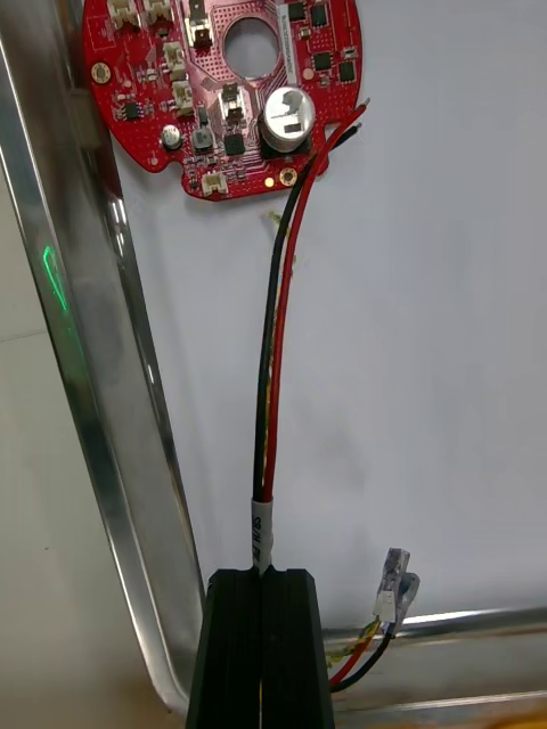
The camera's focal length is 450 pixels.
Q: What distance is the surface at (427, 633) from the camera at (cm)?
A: 19.2
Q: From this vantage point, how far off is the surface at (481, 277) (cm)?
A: 16.4
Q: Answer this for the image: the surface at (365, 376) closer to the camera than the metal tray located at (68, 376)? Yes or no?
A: no
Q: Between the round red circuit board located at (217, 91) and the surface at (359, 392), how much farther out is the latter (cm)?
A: 2.9
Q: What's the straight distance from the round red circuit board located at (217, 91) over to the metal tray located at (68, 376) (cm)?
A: 10.6
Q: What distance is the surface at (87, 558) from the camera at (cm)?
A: 20.3
